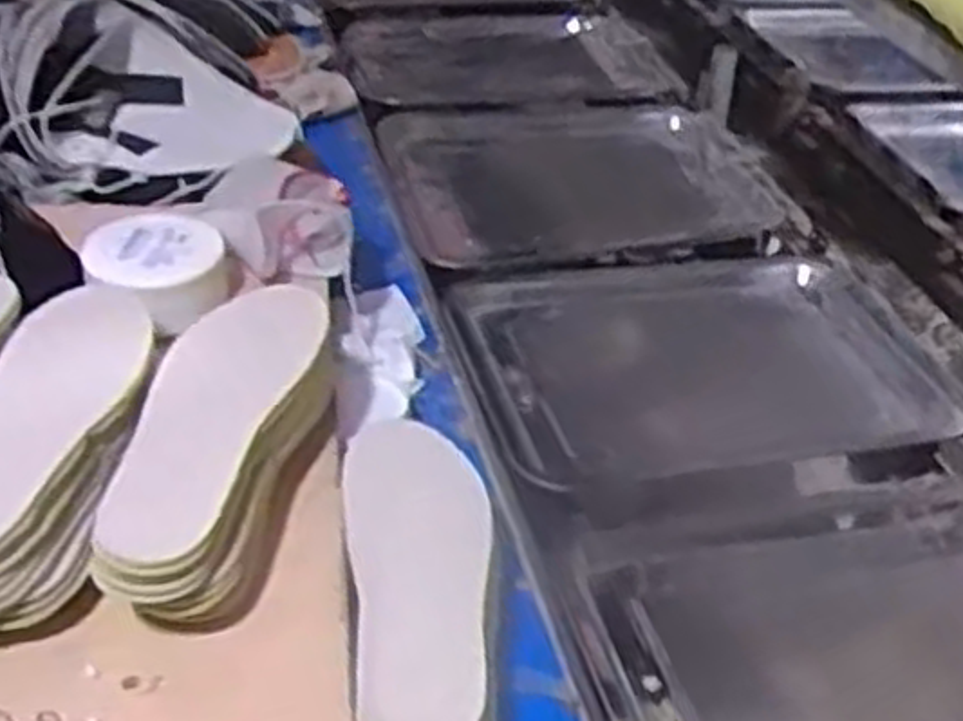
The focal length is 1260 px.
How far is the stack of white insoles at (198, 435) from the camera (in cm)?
77.3
